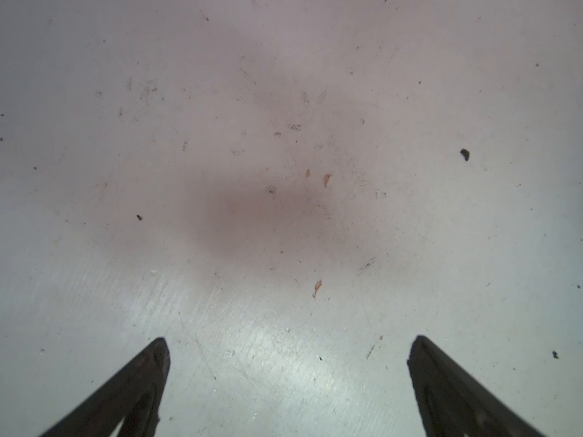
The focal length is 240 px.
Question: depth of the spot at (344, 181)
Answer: Roughly 154 mm from the viewpoint.

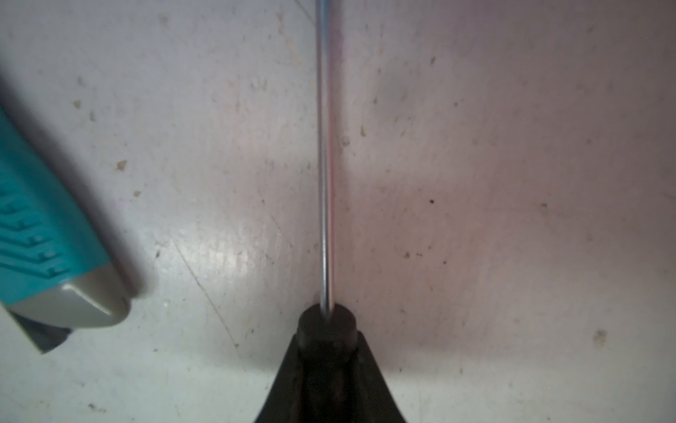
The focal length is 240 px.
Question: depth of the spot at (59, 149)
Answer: Roughly 77 mm from the viewpoint.

